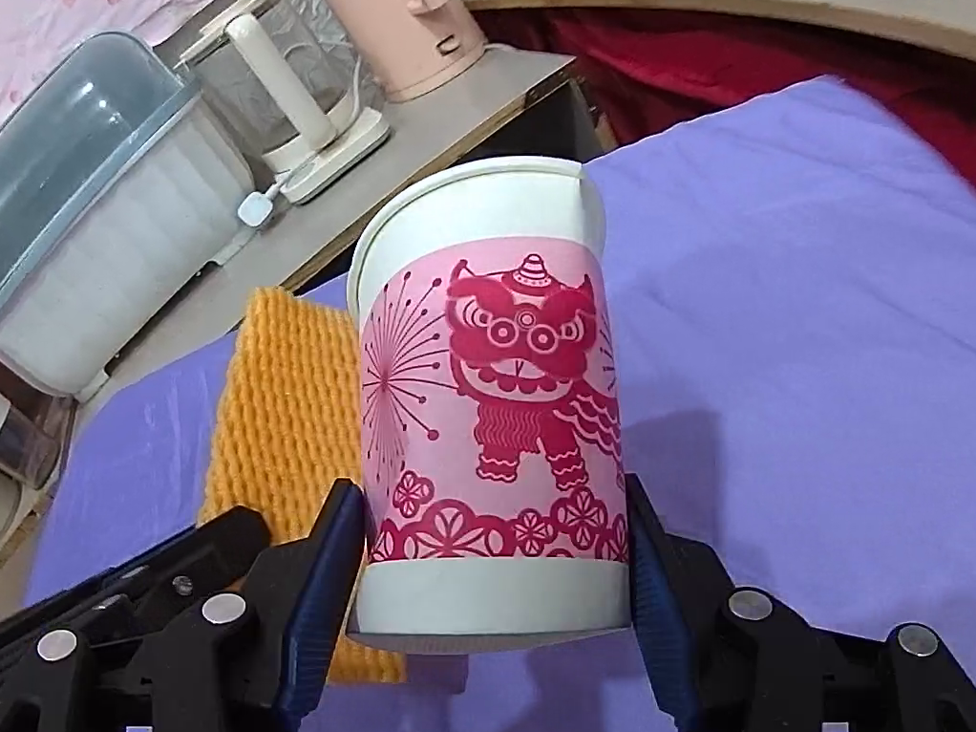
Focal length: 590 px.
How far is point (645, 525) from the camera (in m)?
0.09
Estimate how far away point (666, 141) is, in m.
0.31
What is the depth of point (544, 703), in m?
0.16
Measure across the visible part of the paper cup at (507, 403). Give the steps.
Actual size ≈ 4.6 cm
Edges: (362, 407), (617, 401)
Size in pixels = √((617 − 362)² + (407 − 401)²) = 255 px
